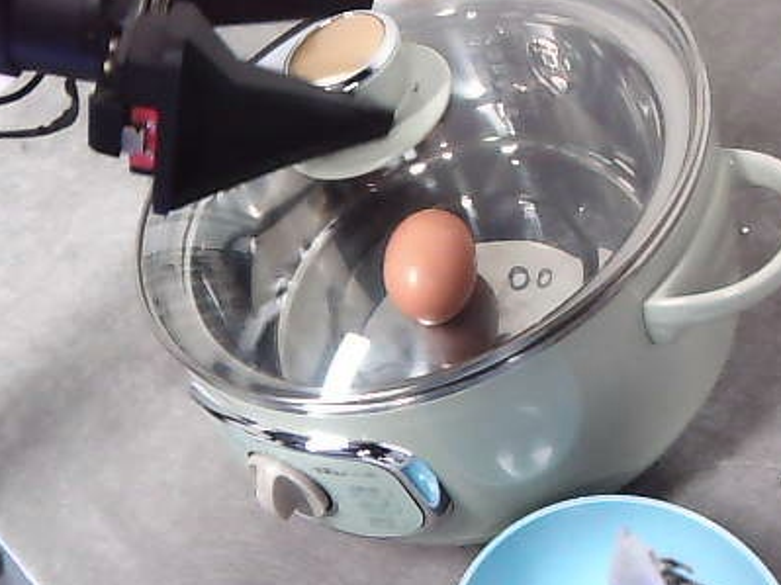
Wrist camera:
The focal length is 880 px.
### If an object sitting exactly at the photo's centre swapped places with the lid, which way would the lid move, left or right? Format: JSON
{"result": "left"}

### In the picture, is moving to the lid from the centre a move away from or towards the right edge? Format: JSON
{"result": "towards"}

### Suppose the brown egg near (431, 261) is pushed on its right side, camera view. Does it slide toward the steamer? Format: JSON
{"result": "no"}

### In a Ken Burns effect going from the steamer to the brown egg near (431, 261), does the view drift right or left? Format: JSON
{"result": "left"}

